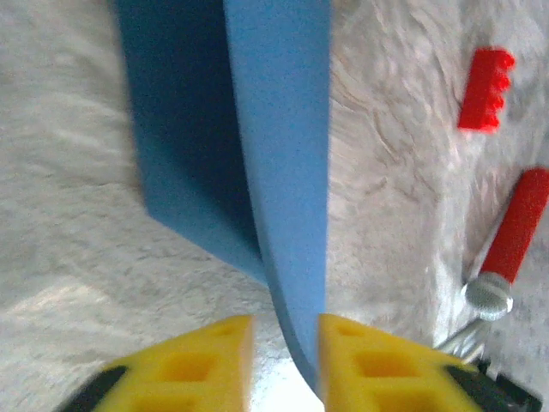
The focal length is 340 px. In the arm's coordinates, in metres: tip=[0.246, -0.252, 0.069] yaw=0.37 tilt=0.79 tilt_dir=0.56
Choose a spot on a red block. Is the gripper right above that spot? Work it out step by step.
Red block: pixel (489, 79)
Where the gripper would land: (182, 265)
Error right in the picture ≈ 0.256 m
Error up in the picture ≈ 0.076 m
Picture right, in the arm's axes = (cos(yaw), sin(yaw)) = (cos(0.37), sin(0.37)) = (0.932, 0.362)
Picture up, in the arm's axes = (-sin(yaw), cos(yaw)) = (-0.362, 0.932)
Move = error right · picture right + error up · picture up = 0.256 · (0.932, 0.362) + 0.076 · (-0.362, 0.932) = (0.211, 0.164) m
New position = tip + move = (0.246, -0.252) + (0.211, 0.164) = (0.457, -0.088) m
Length of the move = √(0.211² + 0.164²) = 0.267 m
Lined up (within 0.02 m)? 0.267 ≥ 0.02, so no
